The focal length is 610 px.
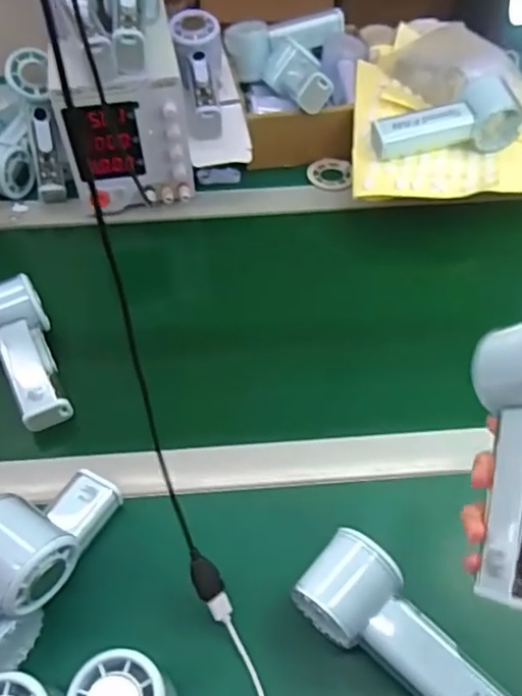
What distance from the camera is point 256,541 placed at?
460 millimetres

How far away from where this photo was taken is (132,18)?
61.3 cm

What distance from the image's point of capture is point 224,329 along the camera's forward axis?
875 millimetres

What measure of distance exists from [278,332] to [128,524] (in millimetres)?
464

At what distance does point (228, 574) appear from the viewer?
44.5 cm

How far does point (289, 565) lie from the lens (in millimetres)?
458

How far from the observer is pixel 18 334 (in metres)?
0.566

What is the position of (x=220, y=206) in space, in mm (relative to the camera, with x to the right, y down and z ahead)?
(-47, -166, 732)

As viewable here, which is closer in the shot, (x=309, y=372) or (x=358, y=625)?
(x=358, y=625)

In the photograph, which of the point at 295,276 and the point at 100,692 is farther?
the point at 295,276

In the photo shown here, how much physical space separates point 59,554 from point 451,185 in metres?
0.508

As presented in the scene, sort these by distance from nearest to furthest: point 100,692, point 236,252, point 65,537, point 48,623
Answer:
point 100,692 → point 65,537 → point 48,623 → point 236,252

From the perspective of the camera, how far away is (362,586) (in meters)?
0.391

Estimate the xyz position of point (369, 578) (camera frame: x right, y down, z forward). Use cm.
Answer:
(7.1, 15.1, 39.3)

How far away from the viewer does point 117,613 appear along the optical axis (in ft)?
1.495

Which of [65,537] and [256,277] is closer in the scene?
[65,537]

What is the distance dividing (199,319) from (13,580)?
0.531m

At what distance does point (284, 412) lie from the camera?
3.053 feet

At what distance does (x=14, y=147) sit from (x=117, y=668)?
1.936 feet

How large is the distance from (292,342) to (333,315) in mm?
73

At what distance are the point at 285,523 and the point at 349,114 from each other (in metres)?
0.482

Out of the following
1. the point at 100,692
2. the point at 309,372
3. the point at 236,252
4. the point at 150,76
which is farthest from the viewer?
the point at 309,372

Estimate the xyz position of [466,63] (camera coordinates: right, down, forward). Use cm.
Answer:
(23.9, -33.0, 73.0)
